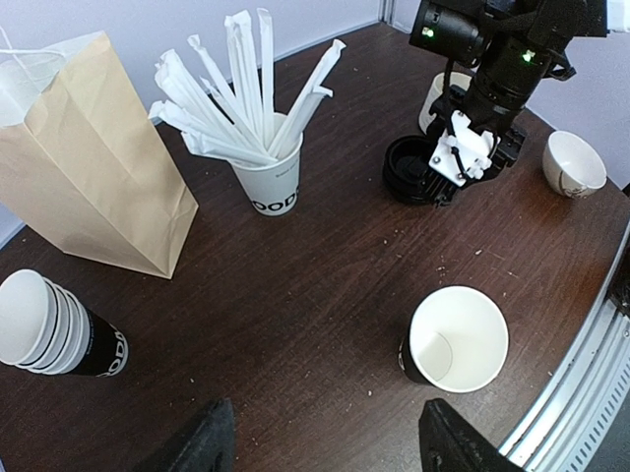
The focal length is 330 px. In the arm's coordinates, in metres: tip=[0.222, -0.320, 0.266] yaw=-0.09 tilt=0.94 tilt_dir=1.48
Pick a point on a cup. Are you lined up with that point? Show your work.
Cup: pixel (454, 346)
Going straight down, the gripper lands at: (325, 416)
Error right in the image ~ 0.140 m
Error up in the image ~ 0.069 m
Image right, in the arm's axes = (cos(yaw), sin(yaw)) = (cos(-0.09), sin(-0.09)) = (0.996, -0.090)
Image up, in the arm's axes = (-sin(yaw), cos(yaw)) = (0.090, 0.996)
Move = error right * image right + error up * image up = 0.140 * (0.996, -0.090) + 0.069 * (0.090, 0.996) = (0.146, 0.056) m
Target = tip + move = (0.222, -0.320) + (0.146, 0.056) = (0.368, -0.264) m
Distance to move = sqrt(0.146**2 + 0.056**2) = 0.156 m
Lined up (within 0.02 m)? 0.156 >= 0.02, so no
